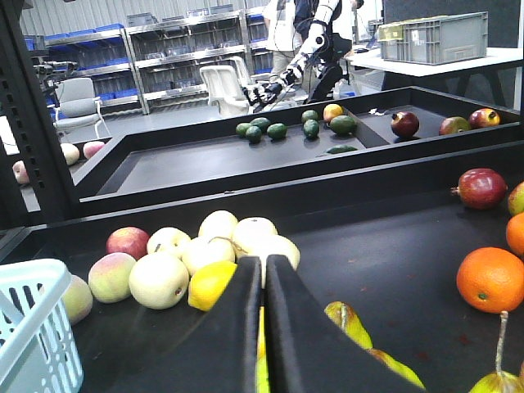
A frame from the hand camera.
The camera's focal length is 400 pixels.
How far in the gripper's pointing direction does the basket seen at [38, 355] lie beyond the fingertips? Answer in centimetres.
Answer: 22 centimetres
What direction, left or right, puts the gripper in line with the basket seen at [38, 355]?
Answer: Left
